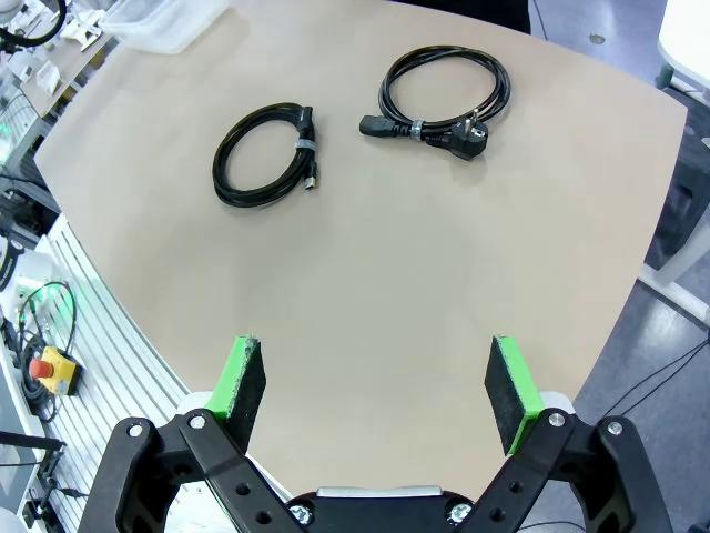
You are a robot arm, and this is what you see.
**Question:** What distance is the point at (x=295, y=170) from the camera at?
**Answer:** Approx. 440 millimetres.

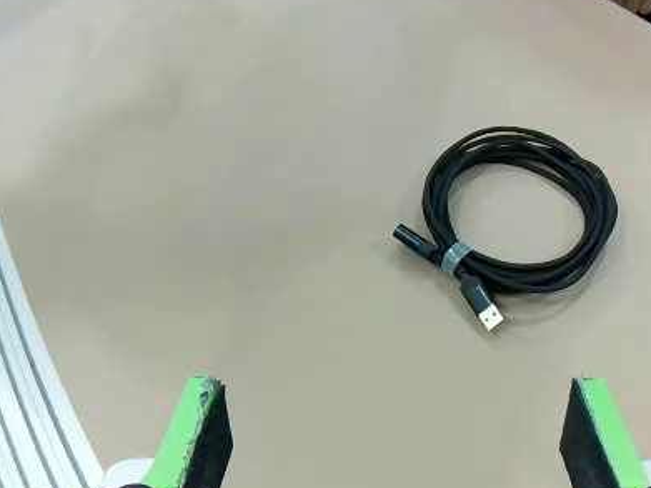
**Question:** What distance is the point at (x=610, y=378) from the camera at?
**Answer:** Approx. 325 millimetres.

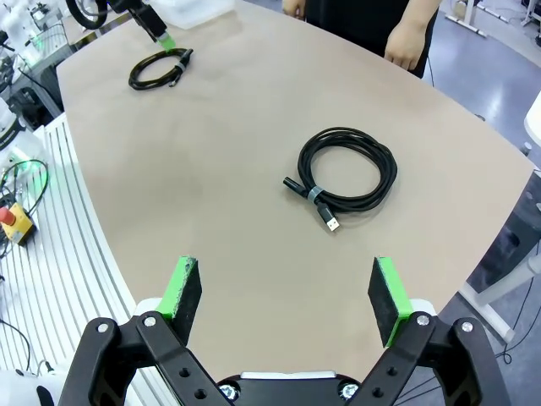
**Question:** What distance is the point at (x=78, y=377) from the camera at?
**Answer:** Approx. 66 millimetres.

